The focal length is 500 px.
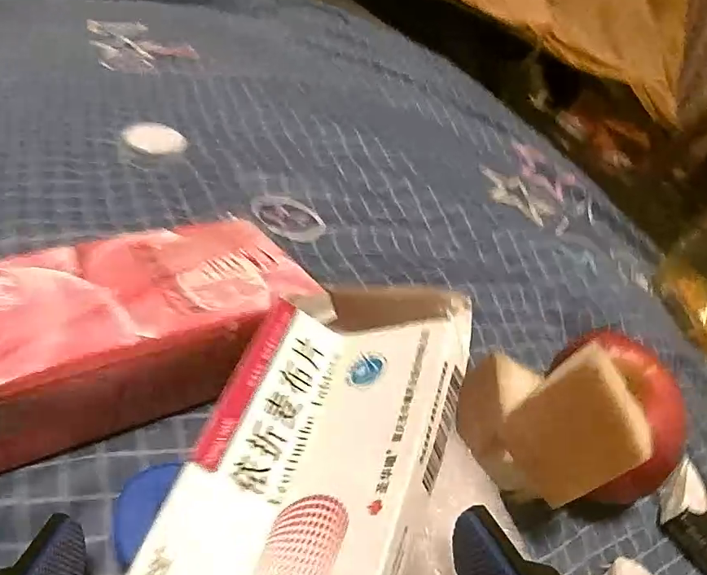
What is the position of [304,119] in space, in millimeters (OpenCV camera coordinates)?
(-31, -122, 346)

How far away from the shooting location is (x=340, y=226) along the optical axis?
0.848ft

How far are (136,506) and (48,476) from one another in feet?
0.09

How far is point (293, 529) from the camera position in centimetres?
8.9

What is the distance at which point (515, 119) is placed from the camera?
62.0 centimetres

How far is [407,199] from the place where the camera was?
30.6cm

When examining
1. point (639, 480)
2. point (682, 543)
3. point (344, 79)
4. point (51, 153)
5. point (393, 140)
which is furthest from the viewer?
point (344, 79)

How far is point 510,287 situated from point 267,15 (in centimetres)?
48.5

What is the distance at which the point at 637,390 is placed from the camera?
0.17 metres

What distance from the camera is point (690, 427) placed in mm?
261

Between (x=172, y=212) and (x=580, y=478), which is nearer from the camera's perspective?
(x=580, y=478)

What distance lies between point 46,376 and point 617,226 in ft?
1.59

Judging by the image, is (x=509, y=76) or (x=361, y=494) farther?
(x=509, y=76)

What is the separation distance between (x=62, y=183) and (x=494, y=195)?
0.941 feet

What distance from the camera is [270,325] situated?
0.12 m

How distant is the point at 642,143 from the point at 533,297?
1373mm

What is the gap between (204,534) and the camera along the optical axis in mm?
85

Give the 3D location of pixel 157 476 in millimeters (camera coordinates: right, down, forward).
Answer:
(-50, 47, 114)

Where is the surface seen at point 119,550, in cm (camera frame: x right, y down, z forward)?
(-5.6, 6.2, 9.9)

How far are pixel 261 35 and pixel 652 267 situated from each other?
44.7cm

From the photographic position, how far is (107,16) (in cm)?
43.8

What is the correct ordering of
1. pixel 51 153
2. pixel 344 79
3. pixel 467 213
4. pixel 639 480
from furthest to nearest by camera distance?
1. pixel 344 79
2. pixel 467 213
3. pixel 51 153
4. pixel 639 480

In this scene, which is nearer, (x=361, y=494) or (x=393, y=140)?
(x=361, y=494)
